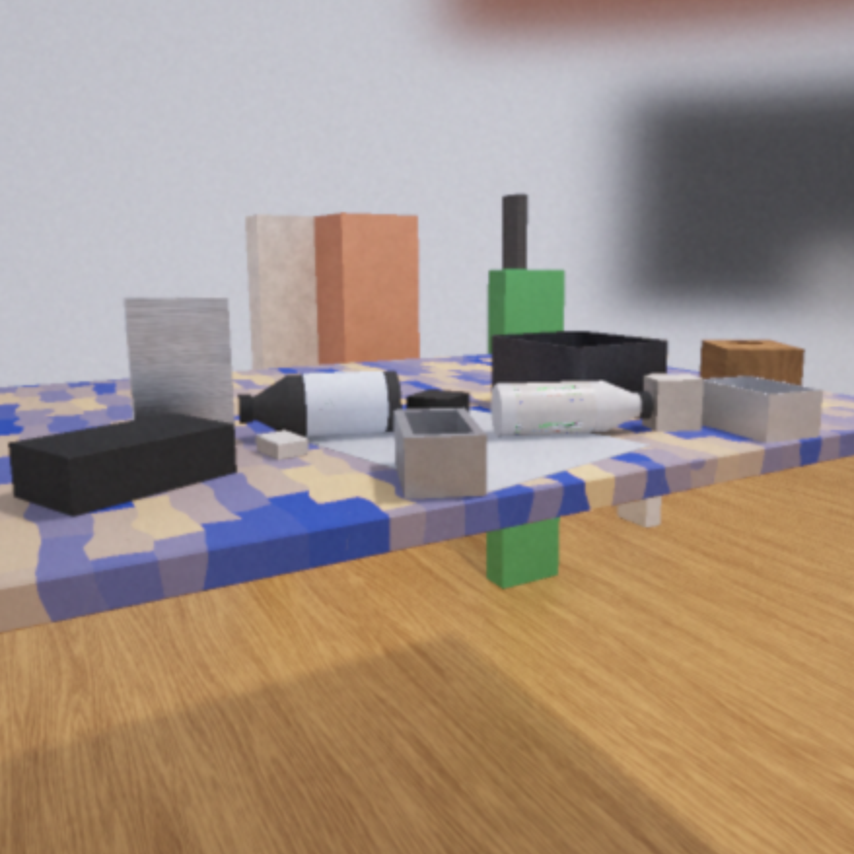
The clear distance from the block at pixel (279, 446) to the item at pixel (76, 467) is 4.9 cm.
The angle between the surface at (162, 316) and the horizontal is 90°.
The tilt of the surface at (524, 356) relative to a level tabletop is 90°.
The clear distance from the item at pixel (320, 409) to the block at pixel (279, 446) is 0.9 cm.
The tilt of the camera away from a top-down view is 78°.
